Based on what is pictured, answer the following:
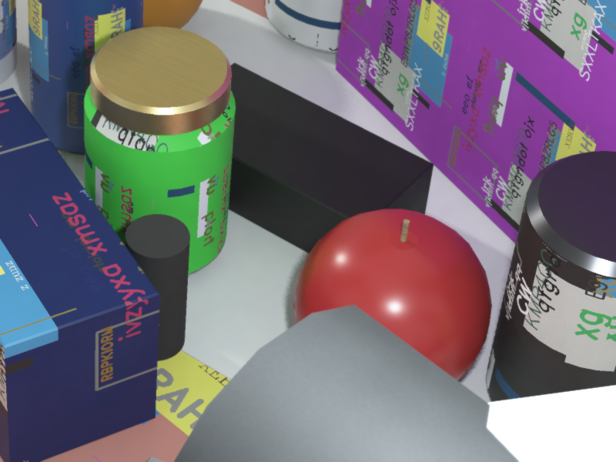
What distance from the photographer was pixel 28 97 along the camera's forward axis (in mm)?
871

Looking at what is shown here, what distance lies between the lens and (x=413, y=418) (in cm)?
36.0

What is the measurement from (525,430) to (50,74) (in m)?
0.49

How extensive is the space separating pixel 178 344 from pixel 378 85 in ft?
0.65

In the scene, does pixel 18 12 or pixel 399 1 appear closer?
pixel 399 1

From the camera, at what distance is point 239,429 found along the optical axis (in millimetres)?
363

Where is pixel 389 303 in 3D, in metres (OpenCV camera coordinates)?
(0.032, 0.029, 0.691)

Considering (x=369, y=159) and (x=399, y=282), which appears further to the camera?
(x=369, y=159)

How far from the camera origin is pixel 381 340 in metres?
0.38

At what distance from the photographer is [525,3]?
2.469 feet

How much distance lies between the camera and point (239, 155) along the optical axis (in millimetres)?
800

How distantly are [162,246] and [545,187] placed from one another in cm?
15.6

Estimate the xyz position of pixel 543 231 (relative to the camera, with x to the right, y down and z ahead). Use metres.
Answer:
(0.090, 0.000, 0.669)

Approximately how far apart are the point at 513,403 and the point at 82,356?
32.9cm

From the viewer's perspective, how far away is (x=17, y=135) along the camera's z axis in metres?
0.73

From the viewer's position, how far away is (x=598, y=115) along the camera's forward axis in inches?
28.97

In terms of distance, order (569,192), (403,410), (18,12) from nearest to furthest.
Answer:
(403,410)
(569,192)
(18,12)
